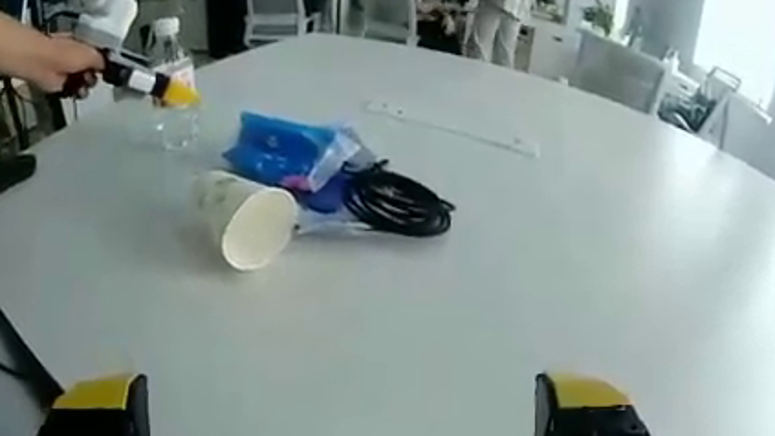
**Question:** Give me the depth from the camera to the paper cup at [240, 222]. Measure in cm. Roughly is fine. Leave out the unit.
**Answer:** 30

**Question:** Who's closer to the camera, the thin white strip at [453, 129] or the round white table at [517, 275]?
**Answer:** round white table

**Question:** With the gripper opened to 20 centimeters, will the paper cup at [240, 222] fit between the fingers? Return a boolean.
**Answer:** true

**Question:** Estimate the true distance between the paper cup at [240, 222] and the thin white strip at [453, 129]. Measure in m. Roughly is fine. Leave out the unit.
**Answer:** 0.41

